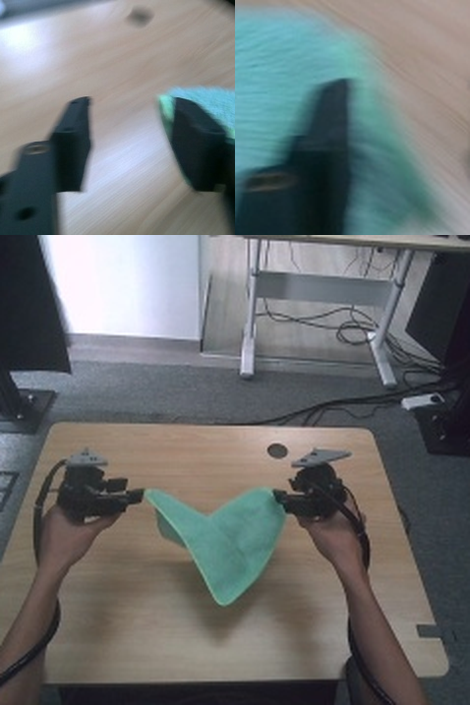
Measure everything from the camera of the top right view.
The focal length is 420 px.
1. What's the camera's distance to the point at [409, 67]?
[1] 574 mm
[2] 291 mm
[2]
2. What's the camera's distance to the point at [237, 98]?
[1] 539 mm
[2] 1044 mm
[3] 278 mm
[3]
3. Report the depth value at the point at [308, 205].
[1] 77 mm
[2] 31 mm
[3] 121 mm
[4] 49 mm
[1]
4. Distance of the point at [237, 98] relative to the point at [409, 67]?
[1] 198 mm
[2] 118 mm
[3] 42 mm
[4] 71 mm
[2]
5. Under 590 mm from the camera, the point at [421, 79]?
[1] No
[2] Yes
[2]
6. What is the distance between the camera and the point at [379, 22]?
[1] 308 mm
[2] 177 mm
[1]
